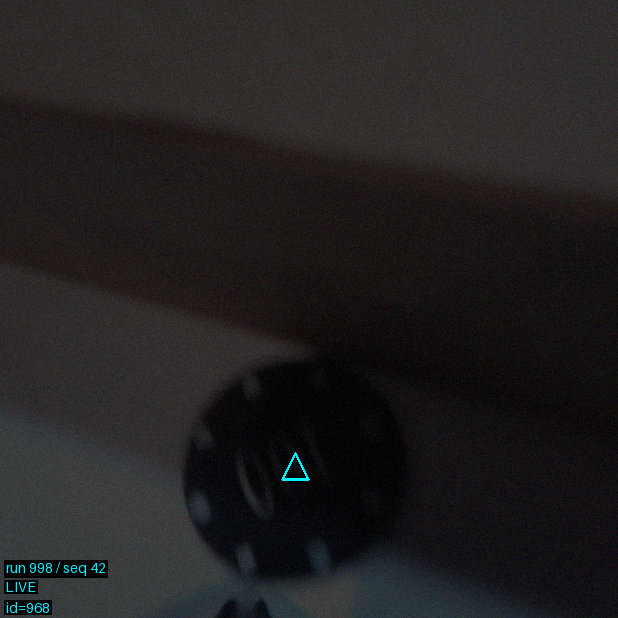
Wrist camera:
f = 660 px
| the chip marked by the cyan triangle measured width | 3.8cm |
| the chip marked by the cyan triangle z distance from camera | 10.9cm |
